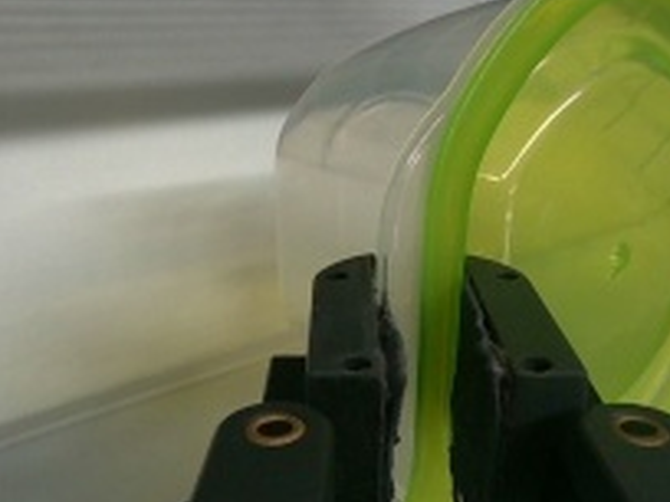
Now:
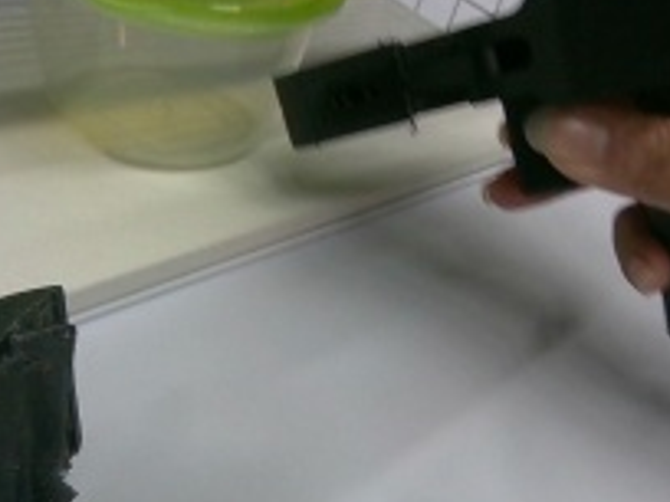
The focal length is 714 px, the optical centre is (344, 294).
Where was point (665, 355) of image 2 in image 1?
out of view
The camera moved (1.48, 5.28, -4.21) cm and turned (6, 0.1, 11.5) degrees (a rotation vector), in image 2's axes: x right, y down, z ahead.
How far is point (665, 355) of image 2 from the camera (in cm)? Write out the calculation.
Match in image 1: out of view, so can't triangulate
Estimated depth: about 26.5 cm
